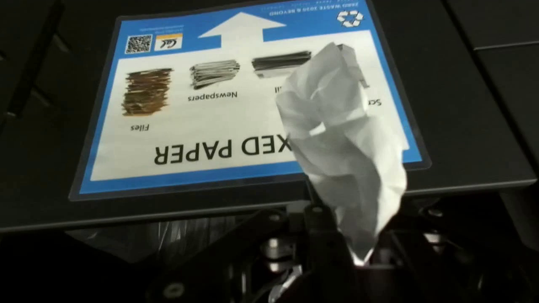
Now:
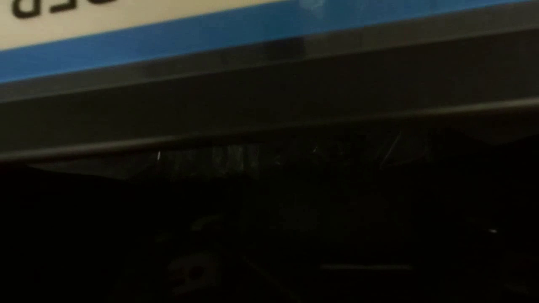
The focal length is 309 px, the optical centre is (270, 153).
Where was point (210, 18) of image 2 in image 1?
[231, 168]
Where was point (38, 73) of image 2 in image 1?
[160, 185]
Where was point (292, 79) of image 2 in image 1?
[259, 190]
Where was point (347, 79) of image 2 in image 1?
[278, 191]
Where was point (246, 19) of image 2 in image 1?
[244, 170]
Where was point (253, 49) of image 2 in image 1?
[246, 179]
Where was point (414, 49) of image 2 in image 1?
[299, 182]
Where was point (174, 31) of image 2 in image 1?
[217, 172]
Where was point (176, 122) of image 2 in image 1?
[216, 205]
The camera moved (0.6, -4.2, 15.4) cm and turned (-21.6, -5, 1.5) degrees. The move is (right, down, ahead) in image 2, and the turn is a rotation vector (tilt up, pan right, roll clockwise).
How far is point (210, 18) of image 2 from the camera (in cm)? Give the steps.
Match in image 1: (231, 168)
Lens distortion: small
Without the rotation = (231, 168) rotated by (21.6, 5, -1.5) degrees = (256, 49)
Disparity in x = 256 − 210 = 46 px
Pixels from centre = 256 − 270 = -14 px
Depth = (focal length × move right − pixels from centre × move ahead) ÷ disparity = (309 × 0.6 − (-14) × 15.4) ÷ 46 = (185.4 − (-215.6)) ÷ 46 = 401 ÷ 46 = 8.7 cm
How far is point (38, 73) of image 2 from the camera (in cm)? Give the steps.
Match in image 1: (160, 185)
Lens distortion: small
Without the rotation = (160, 185) rotated by (21.6, 5, -1.5) degrees = (186, 69)
Disparity in x = 186 − 38 = 148 px
Pixels from centre = 186 − 270 = -84 px
Depth = (focal length × move right − pixels from centre × move ahead) ÷ disparity = (309 × 0.6 − (-84) × 15.4) ÷ 148 = (185.4 − (-1293.6)) ÷ 148 = 1479 ÷ 148 = 10.0 cm
